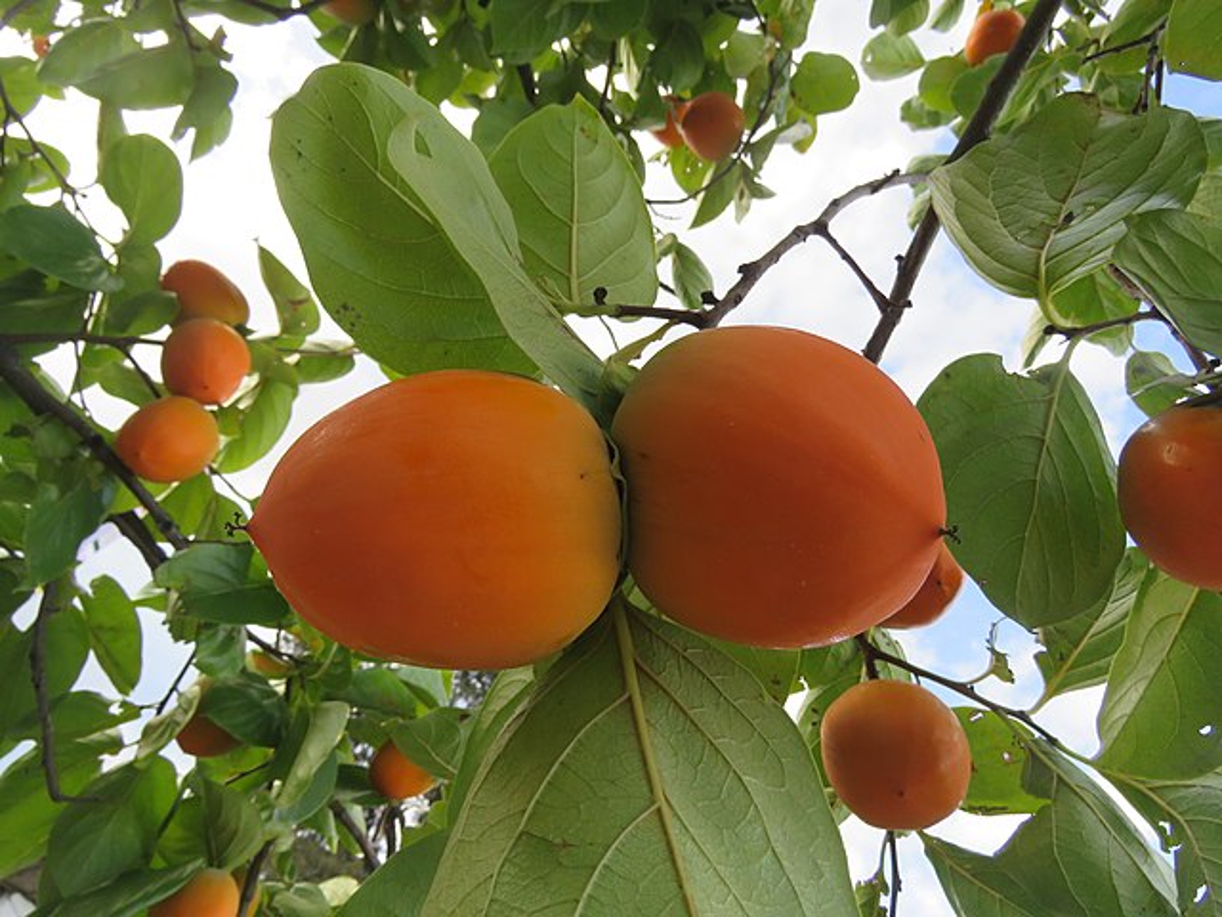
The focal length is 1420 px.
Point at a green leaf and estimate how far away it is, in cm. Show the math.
Pixel: (382, 230)
Endpoints: (306, 81), (451, 363)
Span in pixels = √((451 - 306)² + (363 - 81)²) = 317 px
Actual span ≈ 7.9 cm
Depth = focal length · actual span / span in pixels = 1420 · 7.9 / 317 = 35.4 cm
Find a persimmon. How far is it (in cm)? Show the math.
Pixel: (445, 522)
Endpoints: (247, 530), (617, 514)
Span in pixels = √((617 - 247)² + (530 - 514)²) = 370 px
Actual span ≈ 7.6 cm
Depth = focal length · actual span / span in pixels = 1420 · 7.6 / 370 = 29.2 cm
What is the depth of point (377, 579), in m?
0.283
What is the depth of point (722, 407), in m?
0.300
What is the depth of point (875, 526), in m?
0.294
